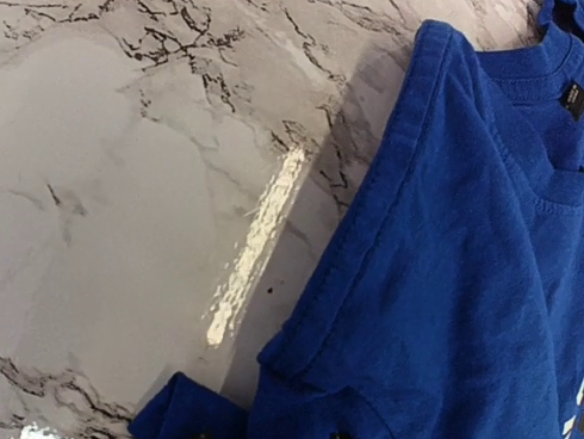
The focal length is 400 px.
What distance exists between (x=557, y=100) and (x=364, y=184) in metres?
0.124

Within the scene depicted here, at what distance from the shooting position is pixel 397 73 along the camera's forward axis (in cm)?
14.2

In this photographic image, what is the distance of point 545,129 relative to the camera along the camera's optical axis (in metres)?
0.154

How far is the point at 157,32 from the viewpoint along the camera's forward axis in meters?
0.112

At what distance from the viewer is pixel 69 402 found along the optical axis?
9.3 centimetres

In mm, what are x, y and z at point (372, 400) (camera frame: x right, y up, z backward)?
(25, -54, -111)

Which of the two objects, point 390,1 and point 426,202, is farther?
point 390,1

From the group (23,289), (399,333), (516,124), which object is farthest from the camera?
(516,124)

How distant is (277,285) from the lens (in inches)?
4.65

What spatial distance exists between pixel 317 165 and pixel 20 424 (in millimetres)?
121

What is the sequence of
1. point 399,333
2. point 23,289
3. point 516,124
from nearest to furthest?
point 23,289 → point 399,333 → point 516,124

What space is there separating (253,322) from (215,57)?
82 mm

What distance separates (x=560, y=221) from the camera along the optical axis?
6.04 inches

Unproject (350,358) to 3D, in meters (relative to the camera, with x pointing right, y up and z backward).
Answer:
(0.017, -0.038, -0.106)

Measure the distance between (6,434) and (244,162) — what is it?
0.360 feet

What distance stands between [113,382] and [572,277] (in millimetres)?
205

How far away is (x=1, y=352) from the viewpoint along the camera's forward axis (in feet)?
0.286

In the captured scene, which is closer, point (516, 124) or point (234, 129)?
point (234, 129)

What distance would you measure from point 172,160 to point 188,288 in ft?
0.120

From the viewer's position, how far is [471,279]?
116 millimetres

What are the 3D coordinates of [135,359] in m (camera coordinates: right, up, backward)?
(-0.043, -0.039, -0.101)

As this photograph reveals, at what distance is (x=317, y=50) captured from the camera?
131 millimetres
